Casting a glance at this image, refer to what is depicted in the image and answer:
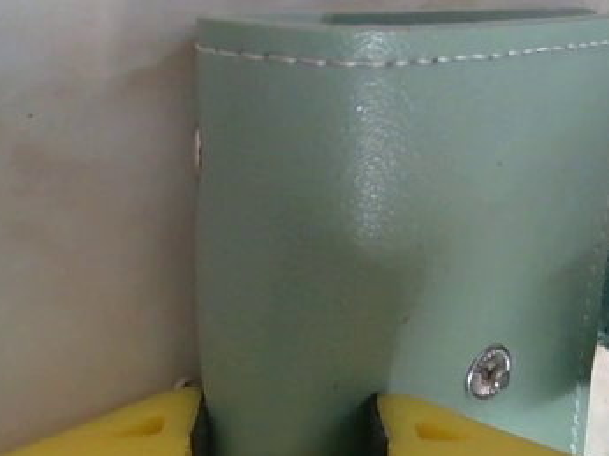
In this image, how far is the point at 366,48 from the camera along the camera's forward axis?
69 mm

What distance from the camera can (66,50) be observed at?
7.4 centimetres

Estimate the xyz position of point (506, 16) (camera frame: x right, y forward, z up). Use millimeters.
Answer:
(33, 112, 35)

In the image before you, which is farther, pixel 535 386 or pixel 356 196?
pixel 535 386

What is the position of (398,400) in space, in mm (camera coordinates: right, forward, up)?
(12, 88, -21)

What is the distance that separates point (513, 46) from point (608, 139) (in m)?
0.031

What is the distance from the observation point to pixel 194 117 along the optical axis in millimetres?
85

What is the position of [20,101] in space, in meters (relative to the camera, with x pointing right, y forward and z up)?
(-0.030, 0.072, 0.014)

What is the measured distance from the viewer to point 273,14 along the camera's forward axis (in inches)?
3.43

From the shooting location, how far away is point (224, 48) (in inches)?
2.79

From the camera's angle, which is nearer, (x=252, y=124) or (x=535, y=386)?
(x=252, y=124)

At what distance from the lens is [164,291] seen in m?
0.089

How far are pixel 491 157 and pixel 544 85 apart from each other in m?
0.012

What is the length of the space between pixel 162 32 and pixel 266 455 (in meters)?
0.051

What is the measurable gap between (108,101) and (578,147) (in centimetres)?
6.5

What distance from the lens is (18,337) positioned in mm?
80

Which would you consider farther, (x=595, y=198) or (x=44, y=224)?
(x=595, y=198)

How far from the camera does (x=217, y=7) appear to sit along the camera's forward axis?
0.270ft

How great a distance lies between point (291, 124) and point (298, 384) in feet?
0.100

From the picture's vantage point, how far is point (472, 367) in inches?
3.94
